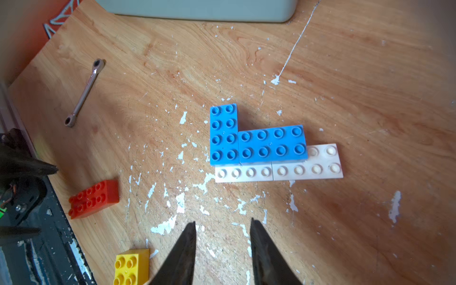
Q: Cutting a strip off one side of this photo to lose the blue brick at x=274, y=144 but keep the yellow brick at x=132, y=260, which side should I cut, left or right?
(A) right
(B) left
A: (A)
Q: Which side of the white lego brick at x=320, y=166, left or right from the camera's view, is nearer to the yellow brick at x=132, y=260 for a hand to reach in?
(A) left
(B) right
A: (A)
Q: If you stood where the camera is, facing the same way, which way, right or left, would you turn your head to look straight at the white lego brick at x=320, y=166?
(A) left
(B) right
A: (B)
